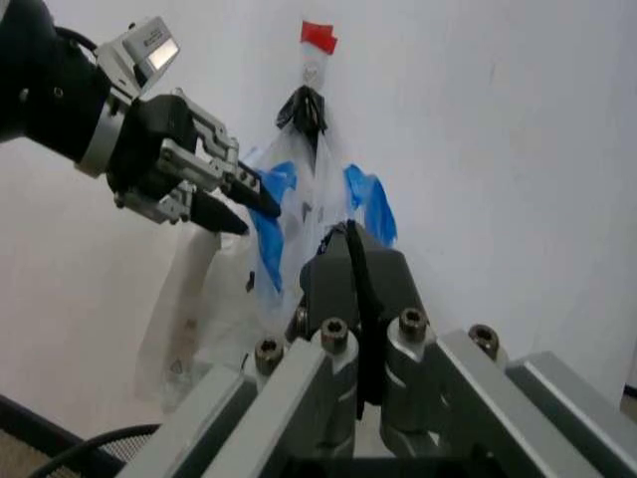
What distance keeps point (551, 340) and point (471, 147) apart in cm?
23.6

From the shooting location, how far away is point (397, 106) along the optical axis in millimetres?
491

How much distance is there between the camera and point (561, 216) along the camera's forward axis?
0.452m

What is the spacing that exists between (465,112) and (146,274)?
0.571 meters

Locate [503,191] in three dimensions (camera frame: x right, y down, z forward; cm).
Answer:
(27.0, -5.4, 46.6)

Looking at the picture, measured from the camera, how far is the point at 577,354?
1.486 feet

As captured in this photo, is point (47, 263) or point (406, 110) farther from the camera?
point (47, 263)

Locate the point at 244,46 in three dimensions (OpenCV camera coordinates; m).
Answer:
(-0.120, -0.245, 0.539)

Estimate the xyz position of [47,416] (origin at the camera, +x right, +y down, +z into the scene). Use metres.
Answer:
(-0.539, 0.263, 0.640)

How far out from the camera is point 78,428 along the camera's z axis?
0.625m

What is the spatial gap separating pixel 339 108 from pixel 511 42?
0.828ft

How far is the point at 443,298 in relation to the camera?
0.486 meters

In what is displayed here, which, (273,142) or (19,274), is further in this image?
(19,274)

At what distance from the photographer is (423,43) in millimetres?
481

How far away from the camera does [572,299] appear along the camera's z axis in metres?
0.452

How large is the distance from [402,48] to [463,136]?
13.5 centimetres

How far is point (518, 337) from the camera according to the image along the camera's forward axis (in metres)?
0.467

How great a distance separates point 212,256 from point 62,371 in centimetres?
41.8

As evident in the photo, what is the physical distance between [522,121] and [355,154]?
23.8 centimetres

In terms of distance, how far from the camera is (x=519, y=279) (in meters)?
0.465
